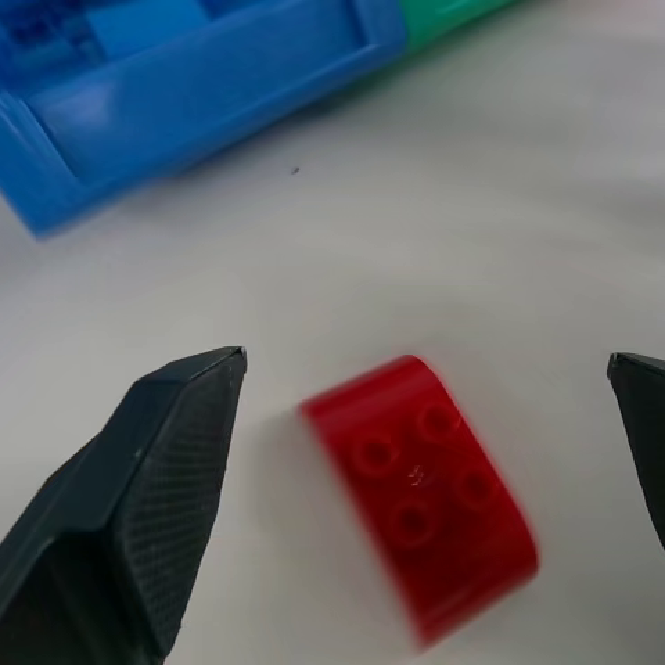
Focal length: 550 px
Q1. To pick up the studded block, how wide is it across?
A1. about 2.9cm

Q2. Measure longest side of the studded block.
A2. about 5.6cm

Q3. Give the depth of the studded block relative to the camera.
A3. about 11.2cm

